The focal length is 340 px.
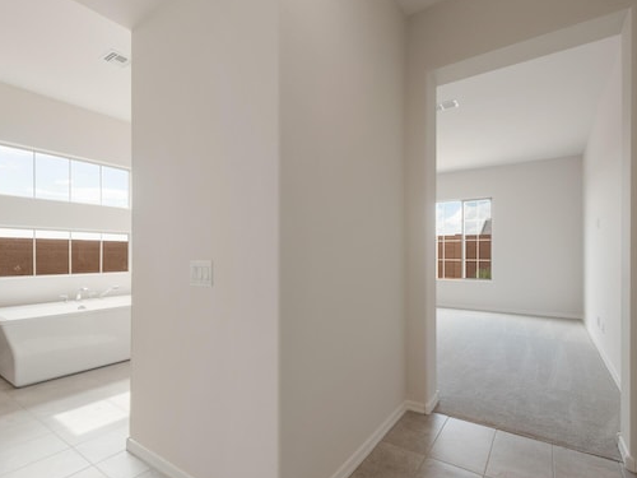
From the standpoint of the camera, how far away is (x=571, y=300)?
675cm

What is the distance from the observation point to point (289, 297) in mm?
1511

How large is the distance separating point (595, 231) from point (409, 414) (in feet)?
13.8

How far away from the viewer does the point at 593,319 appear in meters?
5.32

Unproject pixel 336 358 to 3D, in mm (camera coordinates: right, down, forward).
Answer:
(90, 652, 1850)

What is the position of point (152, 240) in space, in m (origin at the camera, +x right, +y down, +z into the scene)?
(-1.01, 0.01, 1.97)

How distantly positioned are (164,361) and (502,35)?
3012 millimetres

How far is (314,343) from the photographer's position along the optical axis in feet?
5.49

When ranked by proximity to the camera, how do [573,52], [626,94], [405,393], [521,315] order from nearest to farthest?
1. [626,94]
2. [405,393]
3. [573,52]
4. [521,315]

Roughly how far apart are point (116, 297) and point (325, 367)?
393 cm

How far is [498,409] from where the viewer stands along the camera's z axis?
2.75m

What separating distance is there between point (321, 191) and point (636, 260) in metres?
1.83

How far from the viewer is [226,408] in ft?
5.28

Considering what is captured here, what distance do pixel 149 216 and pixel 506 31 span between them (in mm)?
2622

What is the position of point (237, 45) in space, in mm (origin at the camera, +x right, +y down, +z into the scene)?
(-392, -917, 1605)

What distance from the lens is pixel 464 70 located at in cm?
272

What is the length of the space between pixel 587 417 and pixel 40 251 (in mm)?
5675

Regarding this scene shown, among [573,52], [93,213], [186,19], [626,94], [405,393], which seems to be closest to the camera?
[186,19]

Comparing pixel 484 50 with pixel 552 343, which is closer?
pixel 484 50

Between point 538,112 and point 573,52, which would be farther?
point 538,112

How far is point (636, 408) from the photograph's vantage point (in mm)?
2047

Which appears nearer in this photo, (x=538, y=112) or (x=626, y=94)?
(x=626, y=94)

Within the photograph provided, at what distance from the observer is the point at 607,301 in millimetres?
4192
